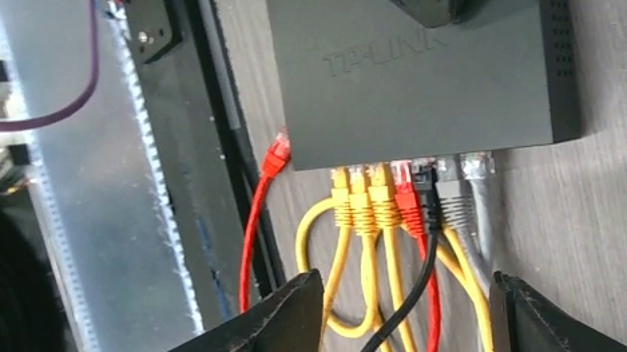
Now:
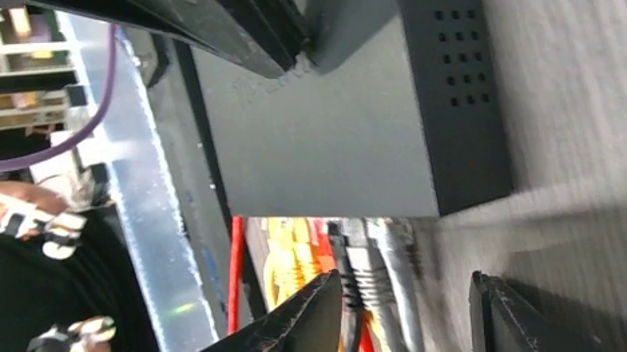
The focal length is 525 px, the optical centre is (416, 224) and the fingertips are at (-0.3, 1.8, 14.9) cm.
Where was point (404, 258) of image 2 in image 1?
[491, 184]
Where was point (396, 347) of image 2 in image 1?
[474, 254]
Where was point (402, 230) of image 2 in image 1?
[489, 165]
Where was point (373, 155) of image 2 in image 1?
[492, 104]
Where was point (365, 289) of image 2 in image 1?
[451, 213]
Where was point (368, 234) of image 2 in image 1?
[460, 169]
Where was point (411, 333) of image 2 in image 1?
[487, 243]
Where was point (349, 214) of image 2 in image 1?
[449, 153]
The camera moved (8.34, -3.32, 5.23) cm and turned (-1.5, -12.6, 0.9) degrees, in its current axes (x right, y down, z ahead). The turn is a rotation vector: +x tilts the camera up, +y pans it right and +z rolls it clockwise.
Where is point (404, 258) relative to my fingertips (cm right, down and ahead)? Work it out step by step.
Same point in image 1: (491, 184)
Lens distortion: small
Without the rotation = (491, 184) rotated by (1.5, 12.6, -0.9) degrees = (614, 165)
Disparity in x = 614 − 404 = 210 px
Pixels from centre = 614 − 416 = 198 px
Depth = (focal length × move right − pixels from centre × move ahead) ÷ disparity = (525 × 8.34 − 198 × 5.23) ÷ 210 = (4378.5 − 1035.54) ÷ 210 = 3342.96 ÷ 210 = 15.9 cm
Right of the camera = (x − centre x) × depth ÷ focal length = (404 − 416) × 15.9 ÷ 525 = -0.4 cm
Down from the camera = (y − centre y) × depth ÷ focal length = (258 − 224) × 15.9 ÷ 525 = 1.0 cm
Offset = (right, down, depth) − fingertips = (-0.4, 1.0, 15.9) − (-0.3, 1.8, 14.9) = (-0.1, -0.8, 1.0) cm
Between the fingers? maybe
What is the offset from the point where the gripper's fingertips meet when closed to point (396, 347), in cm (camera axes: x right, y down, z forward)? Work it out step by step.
Same point in image 1: (474, 254)
Lens distortion: small
Without the rotation = (474, 254) rotated by (1.5, 12.6, -0.9) degrees = (596, 239)
Disparity in x = 596 − 396 = 200 px
Pixels from centre = 596 − 416 = 180 px
Depth = (focal length × move right − pixels from centre × move ahead) ÷ disparity = (525 × 8.34 − 180 × 5.23) ÷ 200 = (4378.5 − 941.4) ÷ 200 = 3437.1 ÷ 200 = 17.2 cm
Right of the camera = (x − centre x) × depth ÷ focal length = (396 − 416) × 17.2 ÷ 525 = -0.7 cm
Down from the camera = (y − centre y) × depth ÷ focal length = (347 − 224) × 17.2 ÷ 525 = 4.0 cm
Offset = (right, down, depth) − fingertips = (-0.7, 4.0, 17.2) − (-0.3, 1.8, 14.9) = (-0.4, 2.2, 2.3) cm
Between the fingers? no
